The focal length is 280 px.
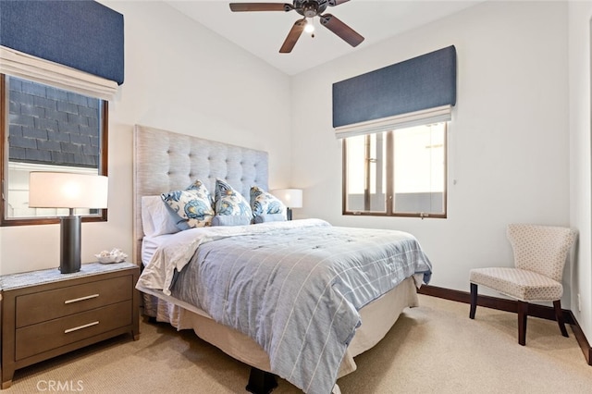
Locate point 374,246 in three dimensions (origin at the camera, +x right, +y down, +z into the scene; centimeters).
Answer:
(53, 34, 191)

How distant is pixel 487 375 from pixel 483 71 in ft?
9.08

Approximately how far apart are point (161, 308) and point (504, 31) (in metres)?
4.07

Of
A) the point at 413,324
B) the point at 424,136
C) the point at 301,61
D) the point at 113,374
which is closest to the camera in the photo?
the point at 113,374

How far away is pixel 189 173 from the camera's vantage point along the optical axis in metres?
2.97

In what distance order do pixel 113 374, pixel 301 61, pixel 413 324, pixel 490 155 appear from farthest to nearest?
pixel 301 61 > pixel 490 155 > pixel 413 324 > pixel 113 374

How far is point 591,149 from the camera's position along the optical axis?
181 centimetres

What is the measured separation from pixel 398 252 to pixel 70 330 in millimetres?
2281

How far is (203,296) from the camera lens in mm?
1735

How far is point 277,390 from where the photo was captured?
5.05ft

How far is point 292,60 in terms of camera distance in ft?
13.4

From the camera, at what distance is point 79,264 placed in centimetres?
196

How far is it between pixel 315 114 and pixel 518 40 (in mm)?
2439

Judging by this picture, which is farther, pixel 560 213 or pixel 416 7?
pixel 416 7

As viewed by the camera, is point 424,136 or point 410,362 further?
point 424,136

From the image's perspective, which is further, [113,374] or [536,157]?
[536,157]

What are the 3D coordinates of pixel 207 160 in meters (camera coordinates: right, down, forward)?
(-1.00, -0.41, 3.16)

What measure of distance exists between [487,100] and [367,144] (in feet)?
4.69

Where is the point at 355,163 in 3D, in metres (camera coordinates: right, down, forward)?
(0.85, -0.48, 3.99)

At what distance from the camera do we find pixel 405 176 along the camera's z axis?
139 inches

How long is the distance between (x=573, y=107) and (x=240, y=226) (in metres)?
2.97

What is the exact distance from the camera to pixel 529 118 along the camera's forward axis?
2646 mm

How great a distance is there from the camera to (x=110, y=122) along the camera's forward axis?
8.12ft
